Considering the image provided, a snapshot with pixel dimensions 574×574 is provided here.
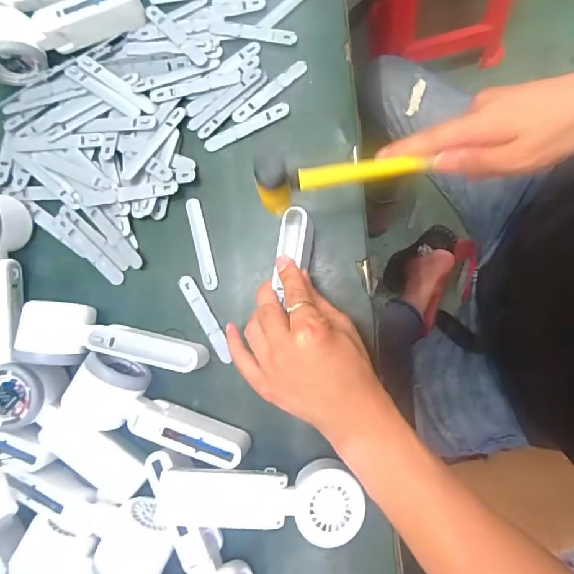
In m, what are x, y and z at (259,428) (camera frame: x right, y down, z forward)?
(-0.022, 0.136, 0.431)

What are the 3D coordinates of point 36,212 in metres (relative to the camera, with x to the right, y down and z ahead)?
(-0.249, -0.078, 0.477)

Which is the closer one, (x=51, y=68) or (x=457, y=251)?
(x=51, y=68)

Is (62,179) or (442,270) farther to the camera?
(442,270)

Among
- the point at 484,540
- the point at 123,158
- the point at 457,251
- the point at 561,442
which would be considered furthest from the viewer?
the point at 457,251

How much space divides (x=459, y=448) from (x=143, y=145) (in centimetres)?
53.6

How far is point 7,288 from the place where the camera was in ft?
1.499

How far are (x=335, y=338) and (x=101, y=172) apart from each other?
0.301 m

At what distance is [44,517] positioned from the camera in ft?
1.350

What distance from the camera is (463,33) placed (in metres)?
0.965

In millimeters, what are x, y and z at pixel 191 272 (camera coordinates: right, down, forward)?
(-92, -16, 453)

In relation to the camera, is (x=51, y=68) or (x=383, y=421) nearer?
(x=383, y=421)

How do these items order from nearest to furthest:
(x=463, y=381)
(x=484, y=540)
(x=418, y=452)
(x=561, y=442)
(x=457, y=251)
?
1. (x=484, y=540)
2. (x=418, y=452)
3. (x=561, y=442)
4. (x=463, y=381)
5. (x=457, y=251)

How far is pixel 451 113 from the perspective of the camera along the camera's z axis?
0.590 meters

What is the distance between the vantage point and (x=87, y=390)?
44.8 cm

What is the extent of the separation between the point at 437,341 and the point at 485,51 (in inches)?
38.02

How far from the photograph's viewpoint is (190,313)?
0.447m

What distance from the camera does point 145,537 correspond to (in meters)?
0.404

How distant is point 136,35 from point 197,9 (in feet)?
0.230

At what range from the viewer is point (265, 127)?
43.9cm

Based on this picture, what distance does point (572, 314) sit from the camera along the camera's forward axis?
1.265 feet

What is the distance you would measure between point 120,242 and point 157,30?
0.228m

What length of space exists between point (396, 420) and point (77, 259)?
35.2 cm
